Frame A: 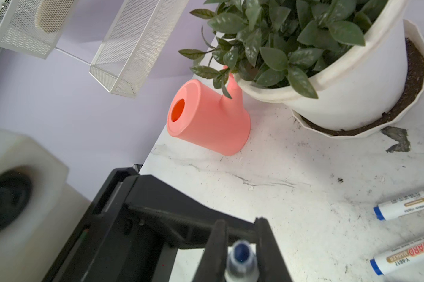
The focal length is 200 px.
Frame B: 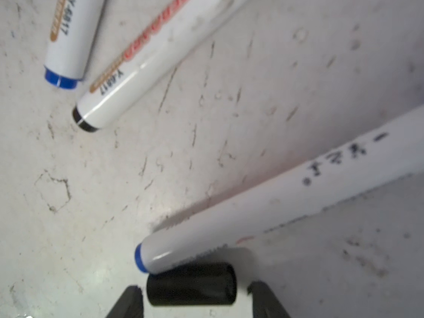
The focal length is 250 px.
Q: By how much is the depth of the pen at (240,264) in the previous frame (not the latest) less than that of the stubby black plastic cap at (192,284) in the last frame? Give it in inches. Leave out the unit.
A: 1.2
